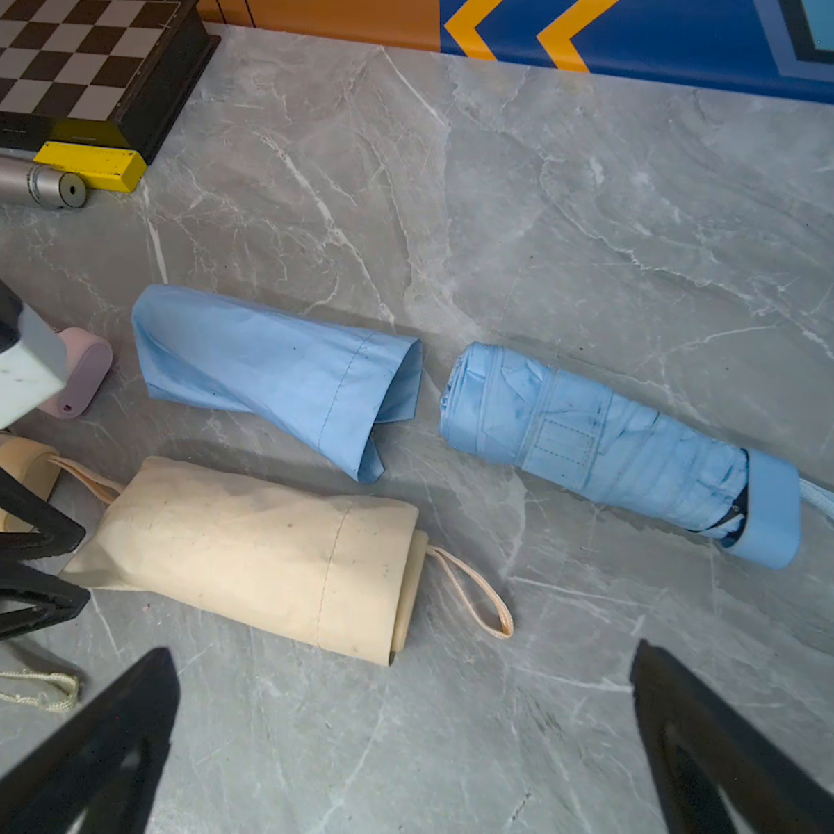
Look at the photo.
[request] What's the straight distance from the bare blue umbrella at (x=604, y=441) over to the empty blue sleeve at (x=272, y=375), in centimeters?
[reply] 17.9cm
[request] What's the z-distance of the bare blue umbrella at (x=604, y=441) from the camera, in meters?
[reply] 0.230m
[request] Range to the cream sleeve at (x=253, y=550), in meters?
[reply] 0.232m
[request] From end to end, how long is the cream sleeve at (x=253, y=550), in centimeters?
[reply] 16.3cm
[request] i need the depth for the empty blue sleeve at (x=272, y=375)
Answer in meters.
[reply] 0.262m
